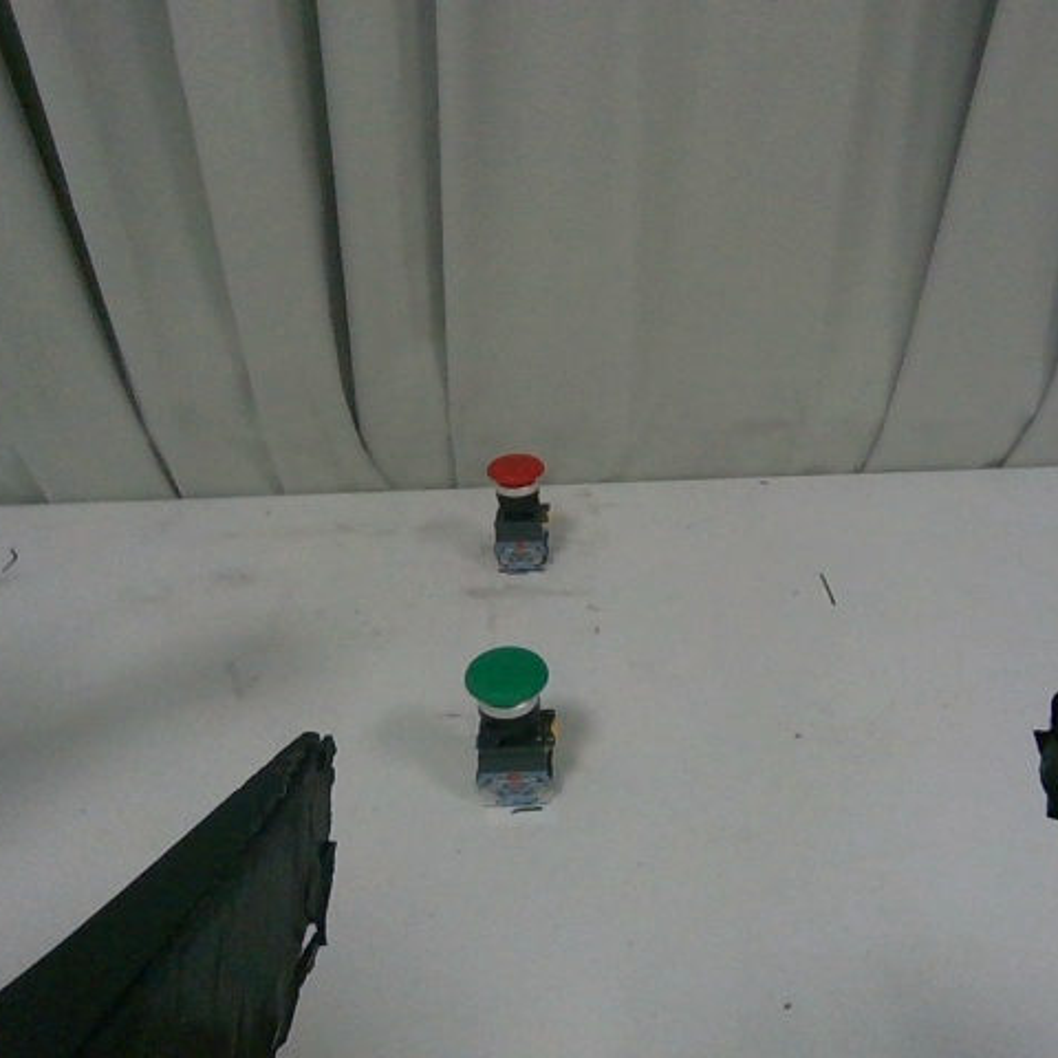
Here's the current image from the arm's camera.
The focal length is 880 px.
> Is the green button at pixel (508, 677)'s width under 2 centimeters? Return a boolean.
False
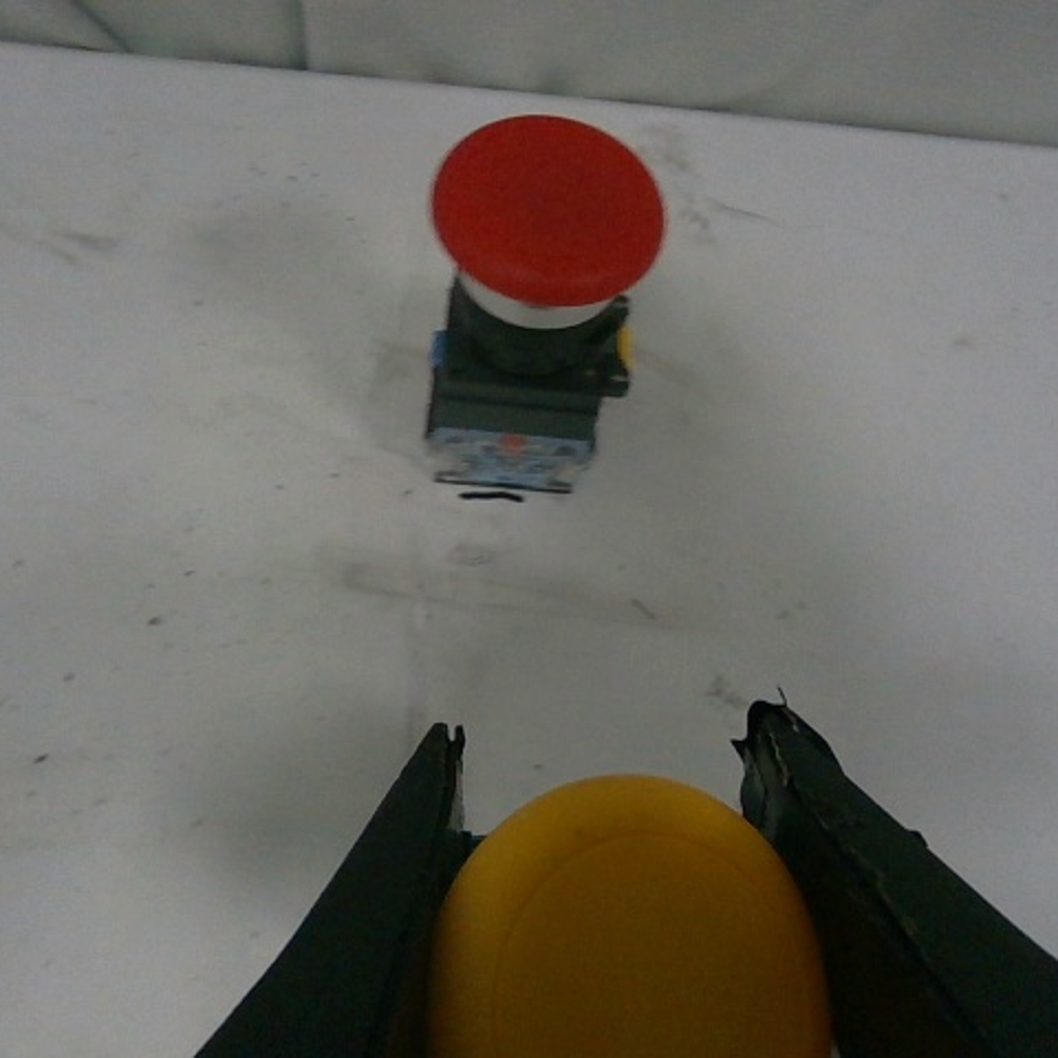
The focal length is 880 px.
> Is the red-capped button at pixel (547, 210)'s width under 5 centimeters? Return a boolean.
True
